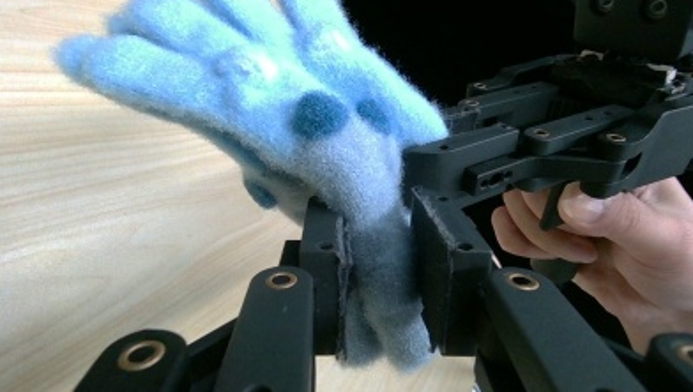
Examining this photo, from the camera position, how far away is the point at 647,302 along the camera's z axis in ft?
0.679

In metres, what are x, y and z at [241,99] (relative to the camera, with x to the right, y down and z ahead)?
(-0.023, -0.021, 0.083)

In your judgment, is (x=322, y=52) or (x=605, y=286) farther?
(x=605, y=286)

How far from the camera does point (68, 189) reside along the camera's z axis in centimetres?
19.9

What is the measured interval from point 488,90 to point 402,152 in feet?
0.287

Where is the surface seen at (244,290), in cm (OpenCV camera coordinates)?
(-6.4, 5.9, 23.9)

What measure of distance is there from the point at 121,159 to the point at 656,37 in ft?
0.898

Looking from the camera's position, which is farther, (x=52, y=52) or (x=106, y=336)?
(x=52, y=52)

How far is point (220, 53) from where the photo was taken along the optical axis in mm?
85

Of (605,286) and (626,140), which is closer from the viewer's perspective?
(626,140)

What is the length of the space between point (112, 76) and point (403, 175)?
71mm

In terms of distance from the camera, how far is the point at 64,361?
0.160 metres

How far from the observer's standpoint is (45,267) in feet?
0.569

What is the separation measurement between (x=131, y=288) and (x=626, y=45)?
0.835 feet

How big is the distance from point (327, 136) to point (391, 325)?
4.5cm

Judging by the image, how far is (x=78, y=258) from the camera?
18.5 centimetres

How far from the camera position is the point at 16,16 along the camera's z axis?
0.235 m

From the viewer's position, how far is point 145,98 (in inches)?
3.16

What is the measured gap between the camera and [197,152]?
0.275 meters

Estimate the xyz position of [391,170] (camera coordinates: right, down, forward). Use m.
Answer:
(0.011, -0.007, 0.098)

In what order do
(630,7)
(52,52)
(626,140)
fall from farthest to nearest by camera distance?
(52,52) > (630,7) > (626,140)

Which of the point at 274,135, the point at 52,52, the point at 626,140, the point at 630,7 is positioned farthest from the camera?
the point at 52,52

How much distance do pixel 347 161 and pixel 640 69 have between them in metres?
0.142
